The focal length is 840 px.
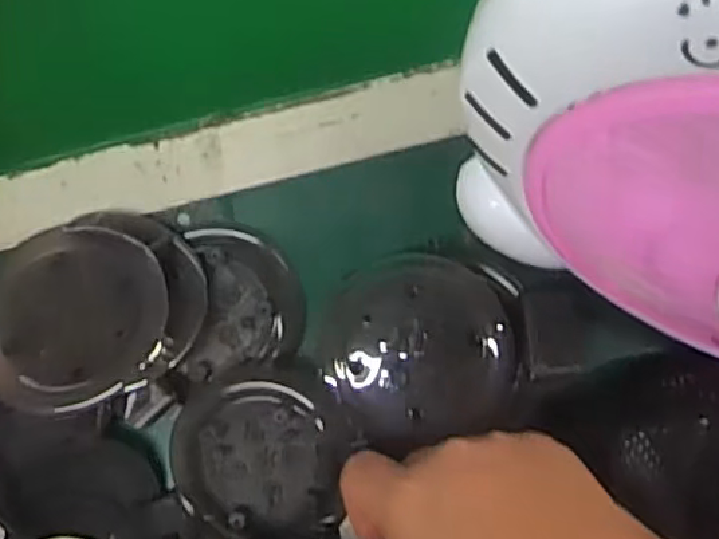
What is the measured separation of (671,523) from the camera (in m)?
0.334

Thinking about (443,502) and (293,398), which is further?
(293,398)

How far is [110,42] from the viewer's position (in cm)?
50.6

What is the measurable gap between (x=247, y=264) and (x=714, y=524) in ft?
0.788

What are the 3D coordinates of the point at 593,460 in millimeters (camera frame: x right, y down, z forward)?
(96, 78, 344)

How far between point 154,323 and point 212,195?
3.20 inches

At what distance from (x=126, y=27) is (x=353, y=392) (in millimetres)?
269

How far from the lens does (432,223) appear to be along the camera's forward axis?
0.416 metres

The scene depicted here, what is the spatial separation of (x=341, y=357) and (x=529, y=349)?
0.088 meters

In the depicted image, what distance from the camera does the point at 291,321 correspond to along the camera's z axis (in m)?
0.416

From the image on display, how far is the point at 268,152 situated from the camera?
433mm

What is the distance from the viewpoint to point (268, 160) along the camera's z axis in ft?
1.419

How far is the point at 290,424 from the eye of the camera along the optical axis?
0.389 metres

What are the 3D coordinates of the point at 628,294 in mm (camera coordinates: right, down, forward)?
(110, 10, 343)

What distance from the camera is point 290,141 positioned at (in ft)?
1.420

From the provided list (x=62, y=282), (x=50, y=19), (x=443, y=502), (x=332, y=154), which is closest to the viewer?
(x=443, y=502)

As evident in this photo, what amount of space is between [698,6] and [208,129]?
0.933ft

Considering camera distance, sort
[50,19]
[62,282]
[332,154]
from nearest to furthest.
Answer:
[62,282], [332,154], [50,19]

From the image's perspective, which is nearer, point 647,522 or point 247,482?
point 647,522

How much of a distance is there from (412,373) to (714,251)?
157 mm

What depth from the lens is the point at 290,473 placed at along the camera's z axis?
1.309 ft

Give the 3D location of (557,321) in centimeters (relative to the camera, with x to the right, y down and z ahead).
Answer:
(9.4, 2.4, 39.8)

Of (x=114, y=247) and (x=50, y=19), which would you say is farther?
(x=50, y=19)
